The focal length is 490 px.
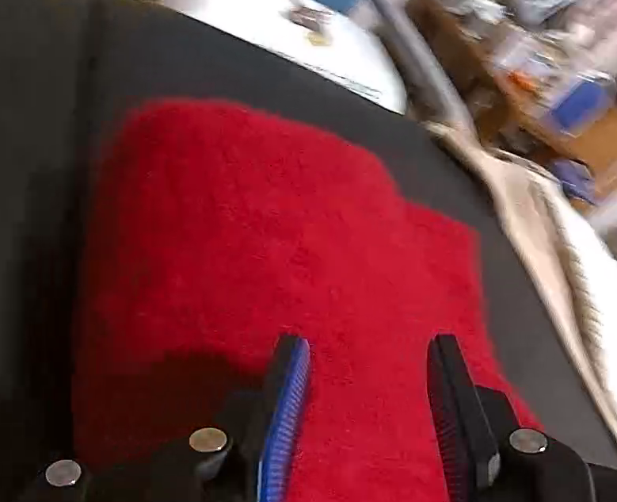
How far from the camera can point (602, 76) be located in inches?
65.10

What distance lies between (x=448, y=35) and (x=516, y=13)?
0.327 m

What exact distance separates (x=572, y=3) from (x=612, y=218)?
3.946ft

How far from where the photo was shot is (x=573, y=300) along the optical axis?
605 mm

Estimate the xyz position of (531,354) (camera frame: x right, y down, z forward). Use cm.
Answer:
(23.0, 11.3, 46.5)

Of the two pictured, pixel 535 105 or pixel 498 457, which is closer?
pixel 498 457

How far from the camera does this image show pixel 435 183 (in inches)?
21.62

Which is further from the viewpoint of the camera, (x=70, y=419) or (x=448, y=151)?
(x=448, y=151)

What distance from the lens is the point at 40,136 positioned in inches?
9.68

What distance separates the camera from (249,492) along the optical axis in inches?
2.88

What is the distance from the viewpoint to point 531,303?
53.9 centimetres

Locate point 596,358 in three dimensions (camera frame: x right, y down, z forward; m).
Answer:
(0.361, 0.144, 0.532)

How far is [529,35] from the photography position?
1.218m

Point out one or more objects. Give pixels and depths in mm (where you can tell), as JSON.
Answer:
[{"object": "red fleecy cloth", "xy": [285, 267]}, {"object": "white round table", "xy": [285, 21], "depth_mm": 710}]

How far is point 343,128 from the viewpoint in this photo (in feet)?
1.572

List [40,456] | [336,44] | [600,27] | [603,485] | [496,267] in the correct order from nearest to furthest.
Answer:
1. [603,485]
2. [40,456]
3. [496,267]
4. [336,44]
5. [600,27]

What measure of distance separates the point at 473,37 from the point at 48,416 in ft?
4.652

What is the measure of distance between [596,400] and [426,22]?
125.7cm
